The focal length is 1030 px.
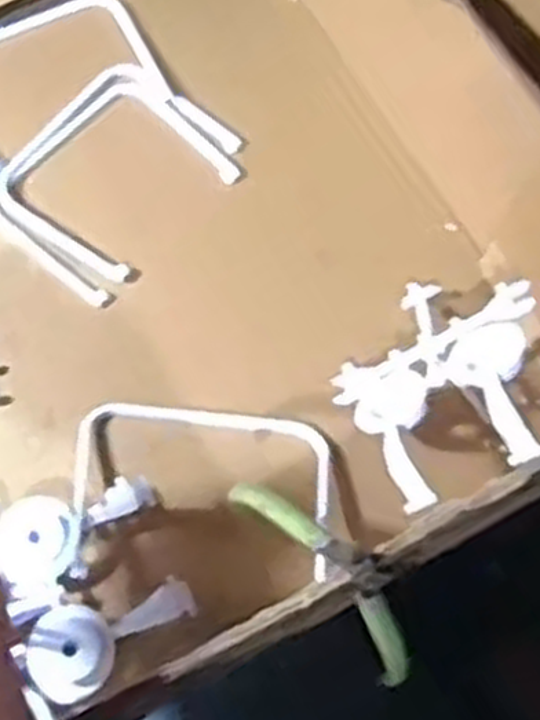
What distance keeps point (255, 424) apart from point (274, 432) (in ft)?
0.039

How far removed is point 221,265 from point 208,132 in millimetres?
89

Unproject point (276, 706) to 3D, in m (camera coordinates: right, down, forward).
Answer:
(0.002, 0.258, 0.829)

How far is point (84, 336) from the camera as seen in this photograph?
0.596 meters

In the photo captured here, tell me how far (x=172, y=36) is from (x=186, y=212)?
0.415ft

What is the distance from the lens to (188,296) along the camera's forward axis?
0.617 m

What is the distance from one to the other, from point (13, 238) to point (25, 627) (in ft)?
0.722

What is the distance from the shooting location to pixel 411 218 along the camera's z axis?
647mm

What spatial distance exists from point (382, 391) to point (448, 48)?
192 mm

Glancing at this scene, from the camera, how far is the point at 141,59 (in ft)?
2.147

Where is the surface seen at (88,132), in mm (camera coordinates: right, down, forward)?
(-113, -142, 631)

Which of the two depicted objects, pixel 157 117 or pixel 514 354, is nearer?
pixel 514 354

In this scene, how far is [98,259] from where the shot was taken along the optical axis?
23.87 inches

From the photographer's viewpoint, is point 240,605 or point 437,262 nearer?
point 240,605

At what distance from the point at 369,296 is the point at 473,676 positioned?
32.8 cm

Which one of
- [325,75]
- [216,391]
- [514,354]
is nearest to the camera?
[514,354]

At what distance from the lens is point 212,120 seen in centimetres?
64.7

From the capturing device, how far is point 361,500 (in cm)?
58.9

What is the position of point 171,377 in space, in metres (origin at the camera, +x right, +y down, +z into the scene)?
(-0.057, 0.010, 0.598)

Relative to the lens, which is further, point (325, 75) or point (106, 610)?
point (325, 75)

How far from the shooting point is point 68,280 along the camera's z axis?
0.602m

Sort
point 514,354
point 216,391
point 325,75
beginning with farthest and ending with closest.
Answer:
1. point 325,75
2. point 216,391
3. point 514,354

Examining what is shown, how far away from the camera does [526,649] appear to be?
0.809 m
